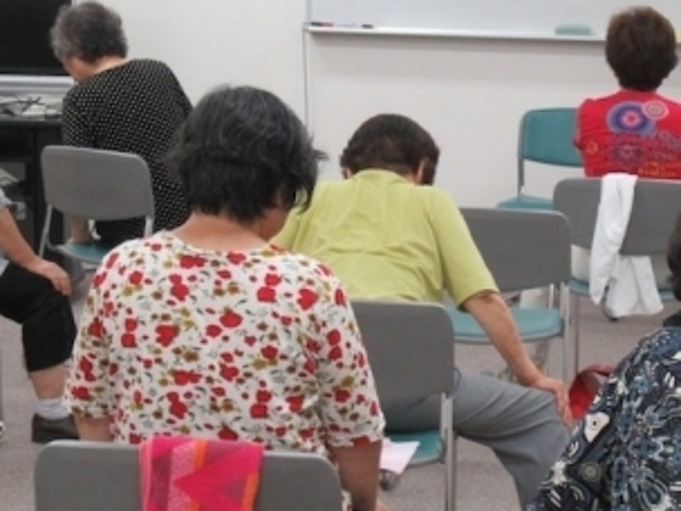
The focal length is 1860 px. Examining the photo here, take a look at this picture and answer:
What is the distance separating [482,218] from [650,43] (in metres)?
1.17

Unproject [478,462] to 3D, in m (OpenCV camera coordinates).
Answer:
(0.37, 0.56, 4.99)

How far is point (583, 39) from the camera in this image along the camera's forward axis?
715 centimetres

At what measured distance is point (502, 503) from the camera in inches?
181

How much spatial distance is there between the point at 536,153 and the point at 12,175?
216 cm

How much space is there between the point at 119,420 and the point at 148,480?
0.74 feet

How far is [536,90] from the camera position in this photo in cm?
730

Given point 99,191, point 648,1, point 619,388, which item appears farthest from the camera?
point 648,1

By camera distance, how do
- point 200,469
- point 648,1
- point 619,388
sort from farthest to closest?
point 648,1 > point 200,469 > point 619,388

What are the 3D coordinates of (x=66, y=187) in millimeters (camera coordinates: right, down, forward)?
(-793, -199, 5470)

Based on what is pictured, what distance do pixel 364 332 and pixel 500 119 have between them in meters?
4.09

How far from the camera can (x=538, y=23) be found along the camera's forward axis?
7248mm

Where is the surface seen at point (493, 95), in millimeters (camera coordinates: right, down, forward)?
(609, -637, 7354)

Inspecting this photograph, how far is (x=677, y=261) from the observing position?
6.60 feet

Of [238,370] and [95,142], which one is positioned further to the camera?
[95,142]

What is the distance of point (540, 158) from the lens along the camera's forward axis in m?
6.93

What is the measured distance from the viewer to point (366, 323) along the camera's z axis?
338cm

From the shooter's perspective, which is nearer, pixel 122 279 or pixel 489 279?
pixel 122 279

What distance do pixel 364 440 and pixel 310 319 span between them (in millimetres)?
226

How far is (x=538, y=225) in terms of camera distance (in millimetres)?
4476

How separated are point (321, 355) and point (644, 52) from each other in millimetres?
3049

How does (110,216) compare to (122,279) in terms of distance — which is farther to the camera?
(110,216)

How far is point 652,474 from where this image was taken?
1918 millimetres
